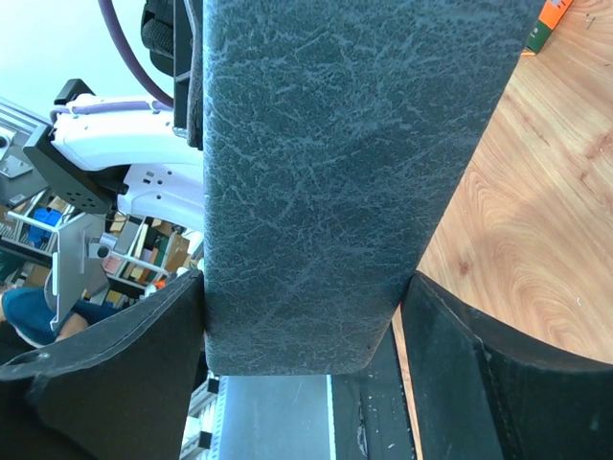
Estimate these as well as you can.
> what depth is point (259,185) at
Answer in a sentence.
In this image, the depth of point (259,185) is roughly 3.9 inches.
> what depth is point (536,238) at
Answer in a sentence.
In this image, the depth of point (536,238) is roughly 15.2 inches.
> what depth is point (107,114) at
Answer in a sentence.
In this image, the depth of point (107,114) is roughly 14.8 inches.
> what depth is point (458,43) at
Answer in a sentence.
In this image, the depth of point (458,43) is roughly 3.2 inches.
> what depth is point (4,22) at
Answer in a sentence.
In this image, the depth of point (4,22) is roughly 25.6 inches.
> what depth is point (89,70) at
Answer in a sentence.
In this image, the depth of point (89,70) is roughly 27.6 inches.
